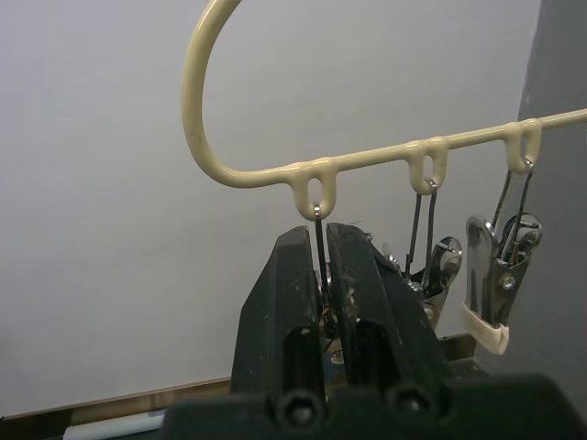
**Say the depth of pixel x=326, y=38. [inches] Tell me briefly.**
The depth of pixel x=326, y=38 is 27.3 in.

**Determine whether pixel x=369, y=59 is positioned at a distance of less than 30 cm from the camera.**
no

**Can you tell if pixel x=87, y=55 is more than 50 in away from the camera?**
no

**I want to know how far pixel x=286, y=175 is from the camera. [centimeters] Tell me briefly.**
The camera sees pixel x=286, y=175 at a depth of 12.6 cm.

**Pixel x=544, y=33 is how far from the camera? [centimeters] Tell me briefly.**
The camera is separated from pixel x=544, y=33 by 72.2 cm.

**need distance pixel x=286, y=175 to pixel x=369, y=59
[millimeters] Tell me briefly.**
The vector from pixel x=286, y=175 to pixel x=369, y=59 has a length of 682 mm.

